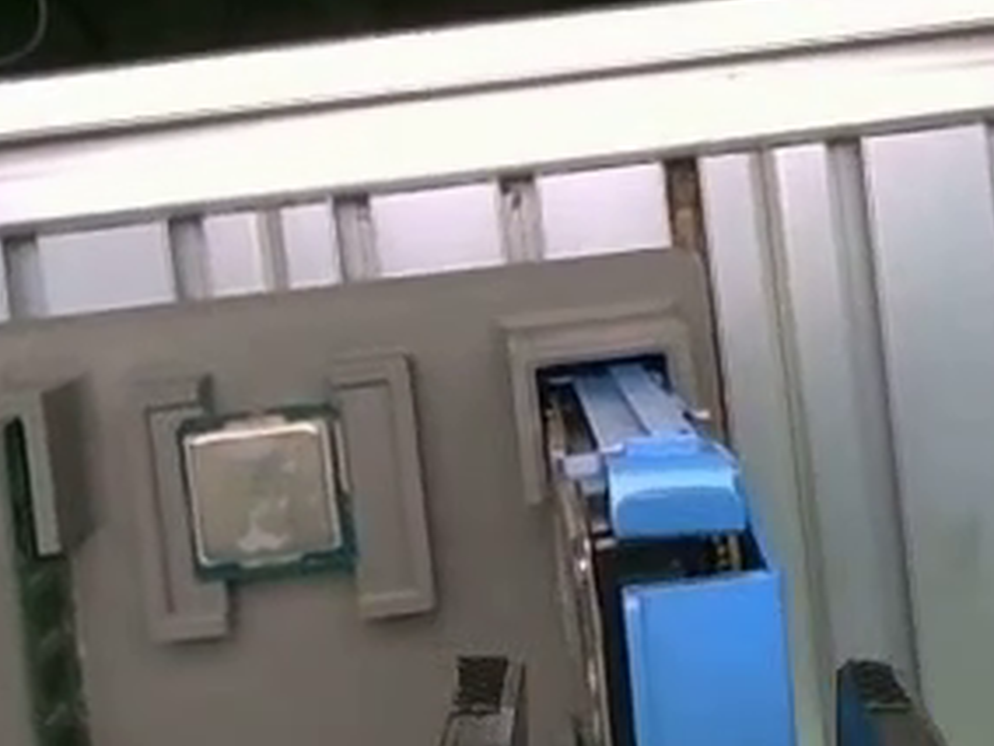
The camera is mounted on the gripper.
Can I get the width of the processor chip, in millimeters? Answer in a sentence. The processor chip has a width of 34 mm.
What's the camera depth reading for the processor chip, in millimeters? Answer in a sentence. The depth of the processor chip is 310 mm.
